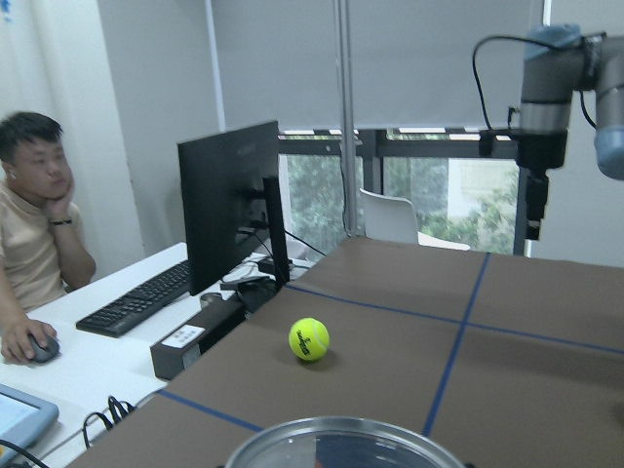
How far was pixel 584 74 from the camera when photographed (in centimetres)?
55.4

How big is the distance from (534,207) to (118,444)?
0.620 meters

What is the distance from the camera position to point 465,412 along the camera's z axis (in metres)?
0.590

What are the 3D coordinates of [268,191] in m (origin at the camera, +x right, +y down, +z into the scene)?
(-0.090, -0.092, 0.936)

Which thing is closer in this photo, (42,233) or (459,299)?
(459,299)

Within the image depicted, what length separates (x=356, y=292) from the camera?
88.6 centimetres

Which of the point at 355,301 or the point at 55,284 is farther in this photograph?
the point at 55,284

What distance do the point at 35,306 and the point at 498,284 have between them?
1141mm

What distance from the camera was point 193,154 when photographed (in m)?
0.798

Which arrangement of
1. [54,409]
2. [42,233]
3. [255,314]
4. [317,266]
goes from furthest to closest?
[42,233] > [317,266] > [255,314] > [54,409]

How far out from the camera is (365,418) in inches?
23.15

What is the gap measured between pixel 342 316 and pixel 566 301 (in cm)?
40.8

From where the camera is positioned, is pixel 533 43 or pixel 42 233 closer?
pixel 533 43

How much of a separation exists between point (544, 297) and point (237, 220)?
23.88 inches

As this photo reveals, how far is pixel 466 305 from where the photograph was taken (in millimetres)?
826

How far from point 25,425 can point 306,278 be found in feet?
1.762

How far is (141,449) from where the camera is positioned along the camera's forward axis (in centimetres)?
55.8

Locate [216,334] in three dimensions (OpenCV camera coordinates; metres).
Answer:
(-0.170, 0.177, 0.807)

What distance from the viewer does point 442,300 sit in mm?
844

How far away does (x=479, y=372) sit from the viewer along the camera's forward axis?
0.660 m

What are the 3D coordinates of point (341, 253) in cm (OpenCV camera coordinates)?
(6.9, 4.0, 105.6)

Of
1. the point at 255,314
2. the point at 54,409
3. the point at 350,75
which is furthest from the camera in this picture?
the point at 350,75

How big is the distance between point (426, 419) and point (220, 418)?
10.61 inches
